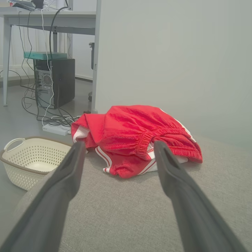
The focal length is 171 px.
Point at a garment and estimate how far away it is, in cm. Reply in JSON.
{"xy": [136, 138], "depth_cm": 29.3}
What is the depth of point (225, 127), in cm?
74.2
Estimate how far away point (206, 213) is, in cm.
6.0
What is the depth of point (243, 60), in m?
0.64
